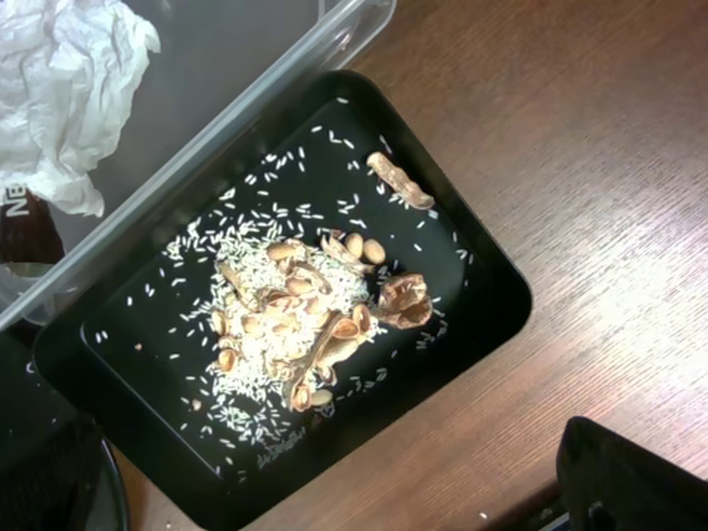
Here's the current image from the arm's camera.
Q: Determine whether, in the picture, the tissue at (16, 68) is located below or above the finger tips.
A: above
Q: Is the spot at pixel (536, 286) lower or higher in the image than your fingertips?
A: higher
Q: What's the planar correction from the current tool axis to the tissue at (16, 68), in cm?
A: left: 15.7 and up: 6.1
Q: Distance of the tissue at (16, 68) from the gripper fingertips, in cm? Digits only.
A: 25.1
